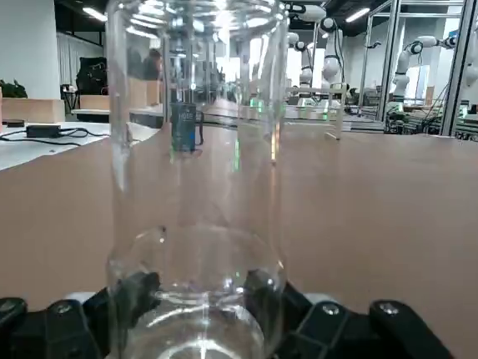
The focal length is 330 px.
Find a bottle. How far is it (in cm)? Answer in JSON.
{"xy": [198, 277], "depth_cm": 8.7}
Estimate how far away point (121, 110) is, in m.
0.082
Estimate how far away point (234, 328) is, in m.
0.091
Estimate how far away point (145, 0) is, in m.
0.076
